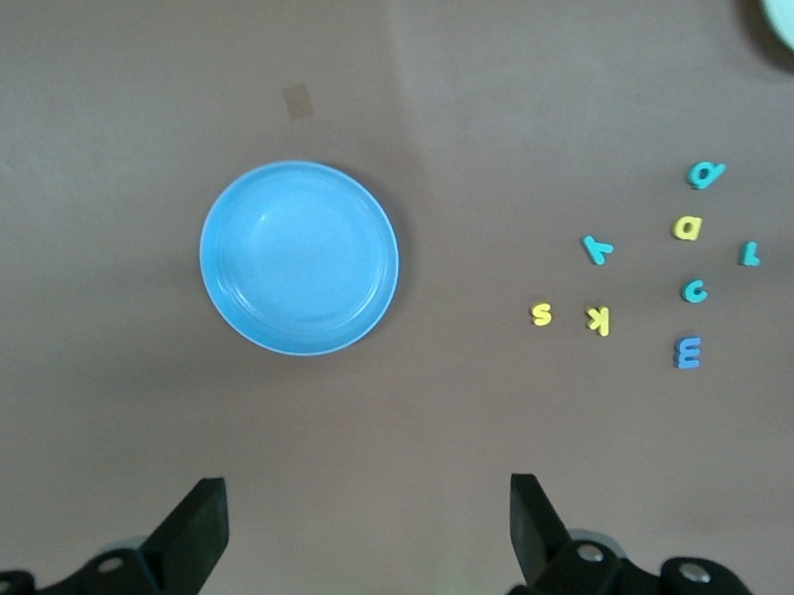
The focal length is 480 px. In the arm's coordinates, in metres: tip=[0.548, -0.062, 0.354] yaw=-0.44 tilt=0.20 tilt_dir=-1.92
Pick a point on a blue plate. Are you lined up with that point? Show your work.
Blue plate: pixel (299, 257)
Spot straight below the gripper: (383, 268)
Offset right in the image ≈ -0.086 m
Offset up in the image ≈ 0.012 m
Image right, in the arm's axes = (cos(yaw), sin(yaw)) = (cos(-0.44), sin(-0.44)) = (0.905, -0.426)
Image up, in the arm's axes = (-sin(yaw), cos(yaw)) = (0.426, 0.905)
Move = offset right × image right + offset up × image up = -0.086 × (0.905, -0.426) + 0.012 × (0.426, 0.905) = (-0.073, 0.047) m
Goal = tip + move = (0.548, -0.062) + (-0.073, 0.047) = (0.475, -0.015) m
Distance to move = √((-0.073)² + 0.047²) = 0.087 m
Lined up (within 0.02 m)? 0.087 ≥ 0.02, so no
